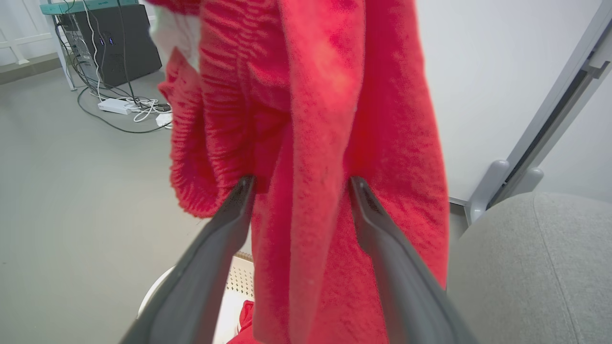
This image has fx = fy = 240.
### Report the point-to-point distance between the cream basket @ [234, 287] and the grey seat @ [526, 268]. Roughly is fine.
My estimate is 51 centimeters.

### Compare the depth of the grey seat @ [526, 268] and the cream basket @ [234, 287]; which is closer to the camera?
The grey seat, it seems.

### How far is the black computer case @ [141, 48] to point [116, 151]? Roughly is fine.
My estimate is 114 centimeters.

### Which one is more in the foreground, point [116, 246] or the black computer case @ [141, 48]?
Point [116, 246] is nearer.

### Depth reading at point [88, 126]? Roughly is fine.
Looks like 113 centimeters.

